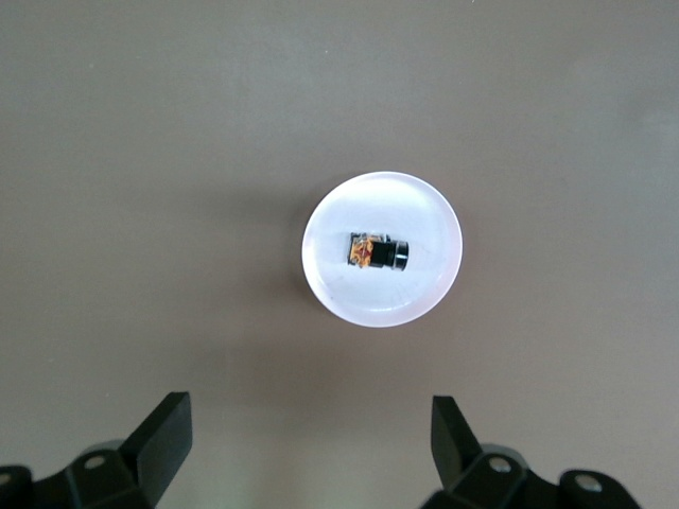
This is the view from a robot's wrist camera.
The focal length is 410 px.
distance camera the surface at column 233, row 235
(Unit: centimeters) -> 47.2 cm
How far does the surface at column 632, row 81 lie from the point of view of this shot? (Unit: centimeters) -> 45.1 cm
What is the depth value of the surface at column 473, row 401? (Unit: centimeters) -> 55.2 cm
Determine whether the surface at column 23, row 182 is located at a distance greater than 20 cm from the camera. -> Yes
